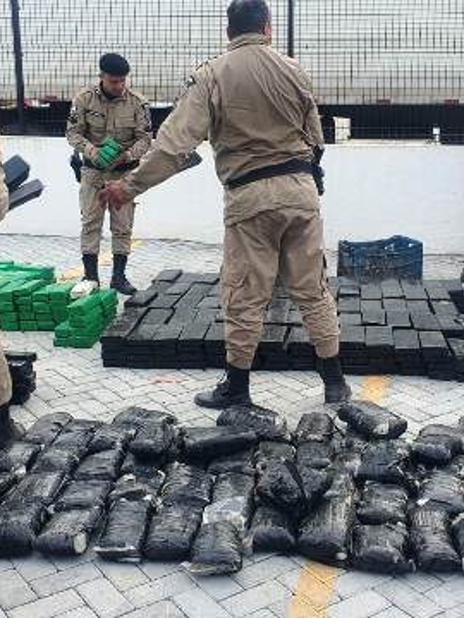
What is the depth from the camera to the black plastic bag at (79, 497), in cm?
368.2
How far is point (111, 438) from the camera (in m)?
4.18
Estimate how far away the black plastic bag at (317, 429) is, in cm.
427.0
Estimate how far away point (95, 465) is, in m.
3.94
